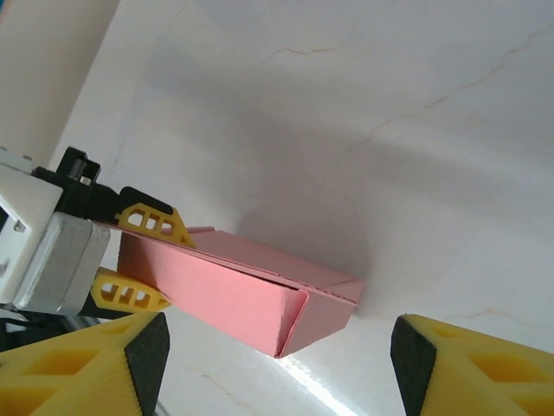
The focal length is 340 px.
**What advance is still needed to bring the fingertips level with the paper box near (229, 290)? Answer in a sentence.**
The axial distance from the jaws to the paper box near (229, 290) is 8.6 cm.

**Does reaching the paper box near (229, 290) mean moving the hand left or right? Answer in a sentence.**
Compared with the jaws, the paper box near (229, 290) is off to the left.

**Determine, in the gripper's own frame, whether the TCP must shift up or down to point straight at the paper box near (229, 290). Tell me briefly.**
Move down.

